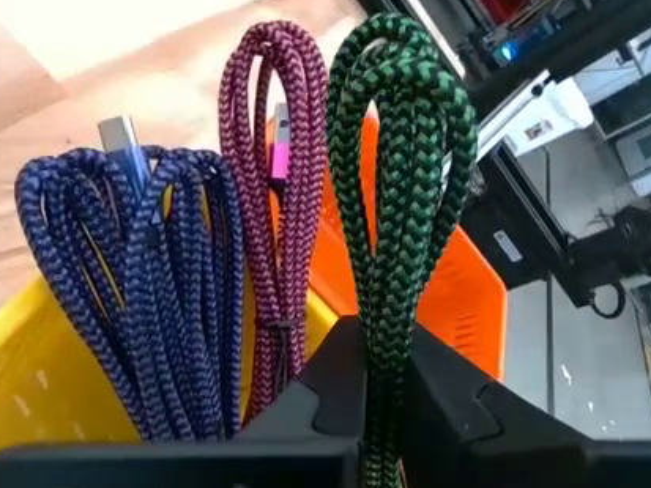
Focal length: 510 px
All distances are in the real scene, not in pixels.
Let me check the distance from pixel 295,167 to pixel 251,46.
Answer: around 0.034 m
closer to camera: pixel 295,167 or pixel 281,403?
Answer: pixel 281,403
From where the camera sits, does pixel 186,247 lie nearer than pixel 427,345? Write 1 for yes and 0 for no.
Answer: 0
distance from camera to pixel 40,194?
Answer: around 0.105 m
